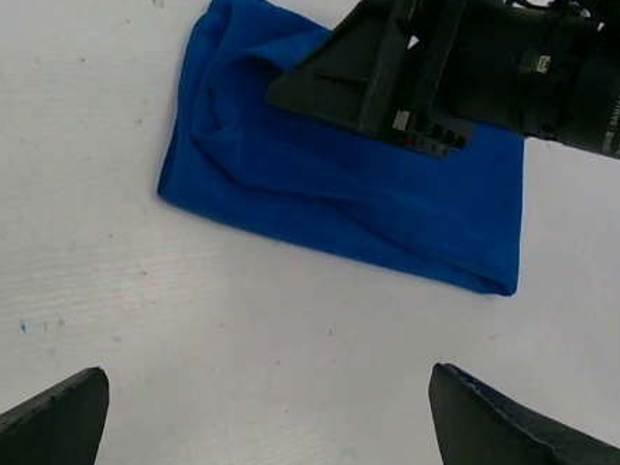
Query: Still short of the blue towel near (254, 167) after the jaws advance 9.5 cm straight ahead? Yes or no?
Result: Yes
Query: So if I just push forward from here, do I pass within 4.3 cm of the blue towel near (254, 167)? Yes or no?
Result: No
